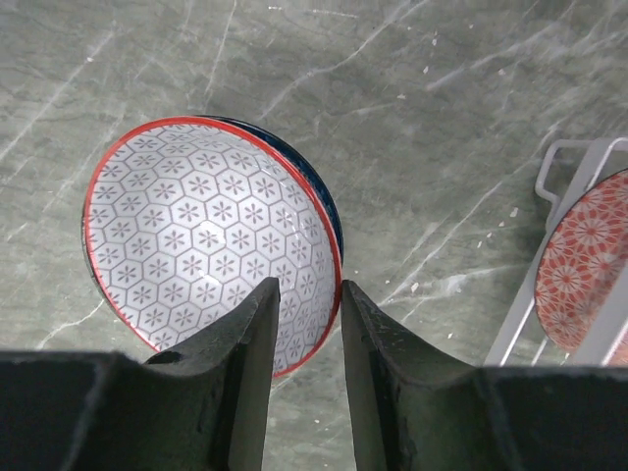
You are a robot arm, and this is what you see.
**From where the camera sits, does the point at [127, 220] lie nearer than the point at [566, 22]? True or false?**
True.

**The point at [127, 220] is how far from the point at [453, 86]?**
0.197 meters.

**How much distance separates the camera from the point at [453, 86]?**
0.231 meters.

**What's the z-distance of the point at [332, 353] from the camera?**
0.279 meters.

